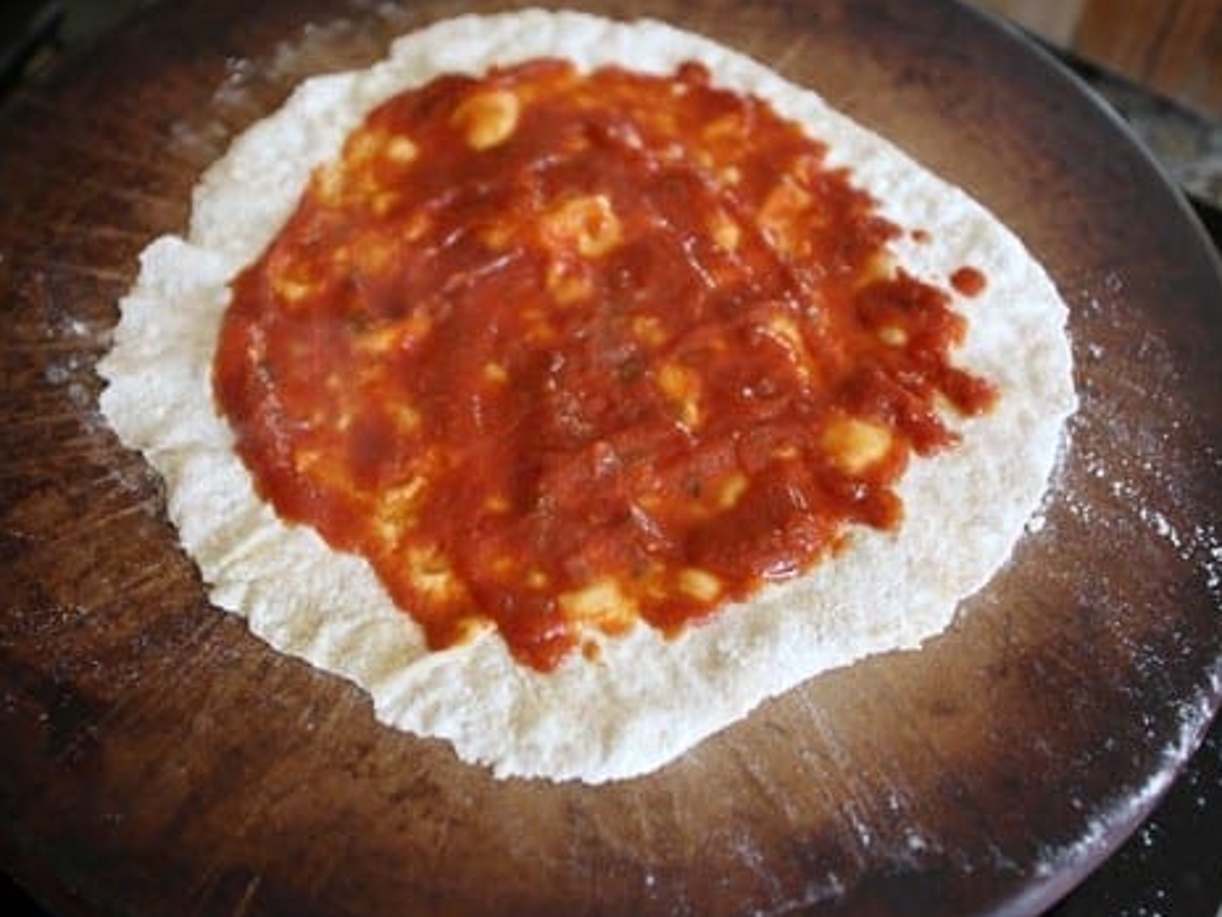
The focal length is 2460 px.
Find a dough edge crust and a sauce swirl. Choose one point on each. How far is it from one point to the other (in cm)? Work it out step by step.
Dough edge crust: pixel (636, 665), depth ~ 60.7 cm
Sauce swirl: pixel (583, 354), depth ~ 66.4 cm
Difference across the image ~ 7.9 cm
Depth difference = 66.4 - 60.7 = 5.7 cm
Straight-line distance = sqrt(difference across the image**2 + depth difference**2) = sqrt(7.9**2 + 5.7**2) = 9.7 cm
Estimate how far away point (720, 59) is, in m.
0.738
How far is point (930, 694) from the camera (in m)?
0.606
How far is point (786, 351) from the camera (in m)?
0.664
